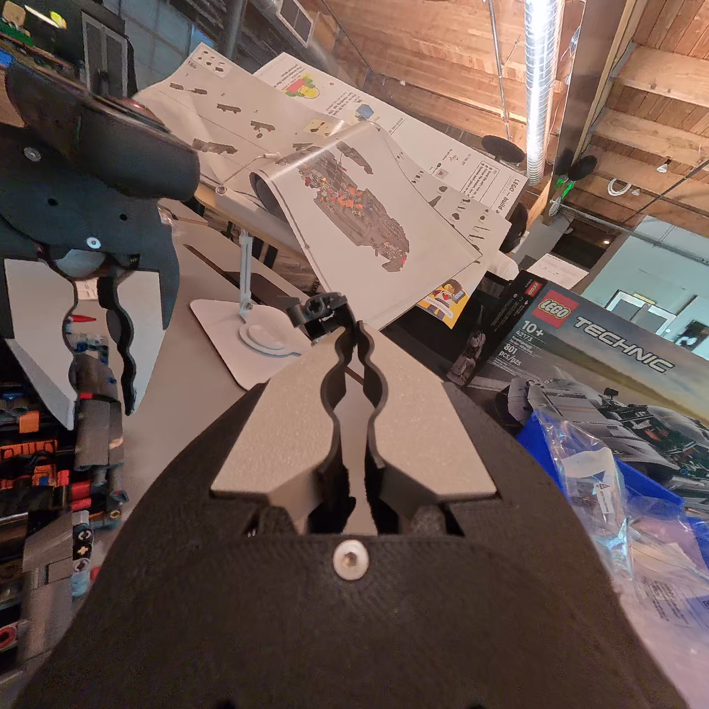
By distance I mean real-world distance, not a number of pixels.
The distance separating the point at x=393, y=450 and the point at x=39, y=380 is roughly 20.9 centimetres.
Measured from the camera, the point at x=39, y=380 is 16.7 centimetres away.
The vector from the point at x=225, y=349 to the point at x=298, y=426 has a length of 35.1 centimetres.
